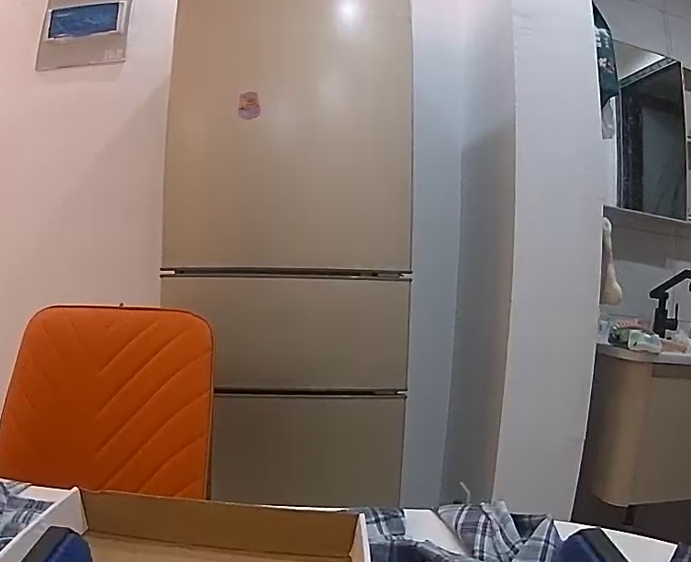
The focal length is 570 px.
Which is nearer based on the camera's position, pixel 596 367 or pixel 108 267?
pixel 596 367

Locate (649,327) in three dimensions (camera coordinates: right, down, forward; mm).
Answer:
(1034, 125, 1719)

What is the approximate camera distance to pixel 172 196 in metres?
1.119

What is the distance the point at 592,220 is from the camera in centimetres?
127.1

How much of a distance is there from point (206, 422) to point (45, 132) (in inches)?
53.82

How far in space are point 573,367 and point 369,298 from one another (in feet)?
1.758

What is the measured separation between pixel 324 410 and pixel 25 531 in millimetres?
850

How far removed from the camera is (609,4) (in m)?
1.746

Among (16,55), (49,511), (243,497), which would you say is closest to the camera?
(49,511)

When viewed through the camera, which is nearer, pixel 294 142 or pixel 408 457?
pixel 294 142

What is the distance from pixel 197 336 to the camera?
2.361 feet

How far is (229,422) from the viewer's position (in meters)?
1.126

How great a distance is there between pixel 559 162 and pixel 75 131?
1.393m

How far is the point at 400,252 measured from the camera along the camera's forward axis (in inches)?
45.65

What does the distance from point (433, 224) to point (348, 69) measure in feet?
2.201

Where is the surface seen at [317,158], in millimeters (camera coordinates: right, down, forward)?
(-55, -253, 1143)

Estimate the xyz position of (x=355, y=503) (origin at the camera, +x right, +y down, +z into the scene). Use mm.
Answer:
(24, 479, 1152)

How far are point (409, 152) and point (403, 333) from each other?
1.244 ft

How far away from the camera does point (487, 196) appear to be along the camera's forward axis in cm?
145.9

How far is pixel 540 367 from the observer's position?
126.0 cm

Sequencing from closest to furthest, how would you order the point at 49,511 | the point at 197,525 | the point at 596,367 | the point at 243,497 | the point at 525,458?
1. the point at 49,511
2. the point at 197,525
3. the point at 243,497
4. the point at 525,458
5. the point at 596,367

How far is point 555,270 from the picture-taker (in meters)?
1.263

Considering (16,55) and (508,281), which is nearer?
(508,281)
